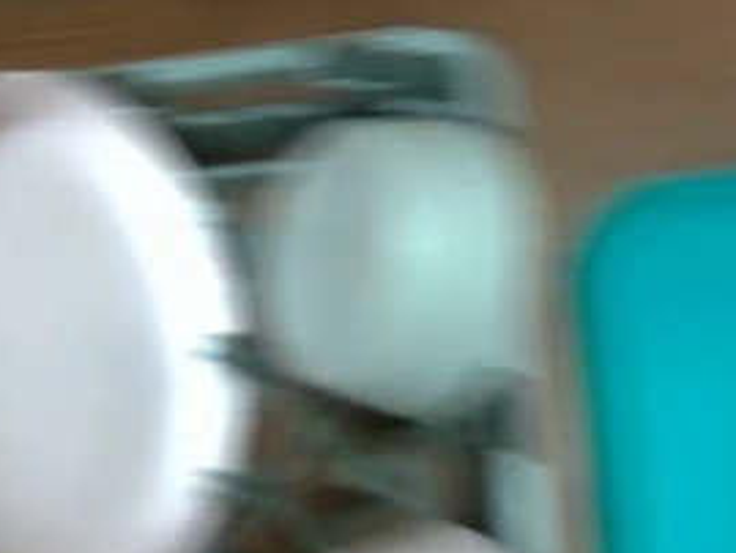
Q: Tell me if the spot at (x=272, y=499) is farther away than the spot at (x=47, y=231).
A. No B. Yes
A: B
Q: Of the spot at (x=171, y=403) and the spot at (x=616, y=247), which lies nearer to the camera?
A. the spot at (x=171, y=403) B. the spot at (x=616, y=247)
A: A
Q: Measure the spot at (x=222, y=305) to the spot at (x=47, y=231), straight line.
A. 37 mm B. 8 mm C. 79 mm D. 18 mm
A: C
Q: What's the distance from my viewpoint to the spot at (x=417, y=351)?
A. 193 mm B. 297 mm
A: B
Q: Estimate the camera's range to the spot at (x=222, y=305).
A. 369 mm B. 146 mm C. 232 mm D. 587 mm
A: A
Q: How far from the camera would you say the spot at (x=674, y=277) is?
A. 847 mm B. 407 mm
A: B
